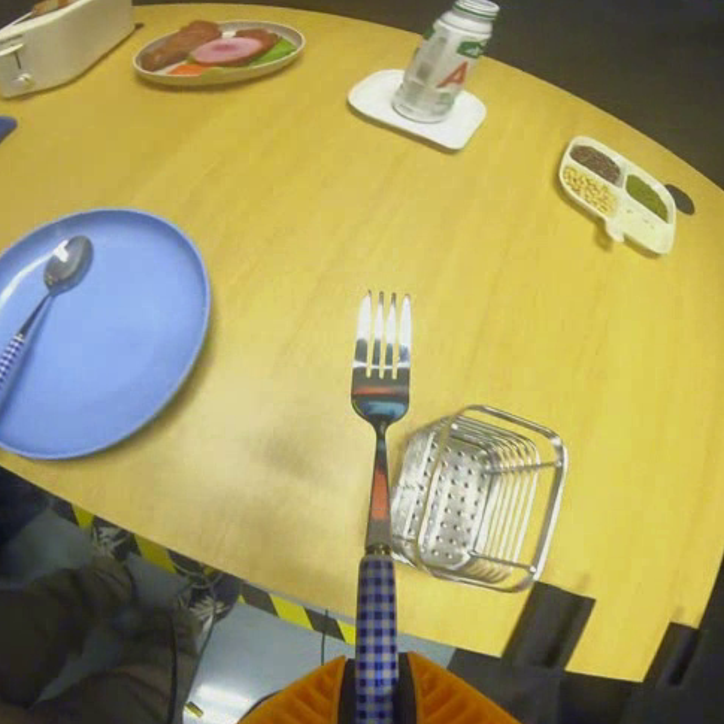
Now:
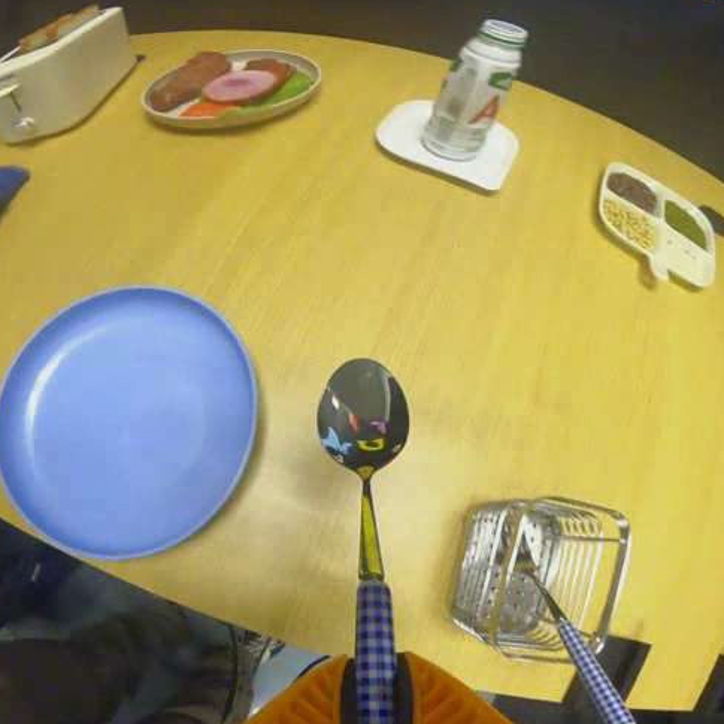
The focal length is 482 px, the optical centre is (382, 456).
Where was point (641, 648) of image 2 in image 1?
[584, 602]
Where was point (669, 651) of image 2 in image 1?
[616, 612]
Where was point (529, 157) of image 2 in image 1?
[494, 123]
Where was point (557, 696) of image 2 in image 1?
[497, 649]
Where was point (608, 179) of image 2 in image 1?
[572, 150]
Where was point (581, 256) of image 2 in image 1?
[536, 213]
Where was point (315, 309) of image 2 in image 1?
[270, 242]
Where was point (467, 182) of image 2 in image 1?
[431, 141]
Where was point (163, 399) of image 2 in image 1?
[115, 317]
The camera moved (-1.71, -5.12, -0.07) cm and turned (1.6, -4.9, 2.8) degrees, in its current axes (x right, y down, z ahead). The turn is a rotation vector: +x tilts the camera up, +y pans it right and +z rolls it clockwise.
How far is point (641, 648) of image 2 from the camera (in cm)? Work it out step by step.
In image 1: (584, 602)
Lens distortion: too large to triangulate
Estimated depth ~ 32.0 cm
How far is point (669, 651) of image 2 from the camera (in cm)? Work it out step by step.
In image 1: (616, 612)
Lens distortion: too large to triangulate
Estimated depth ~ 32.8 cm
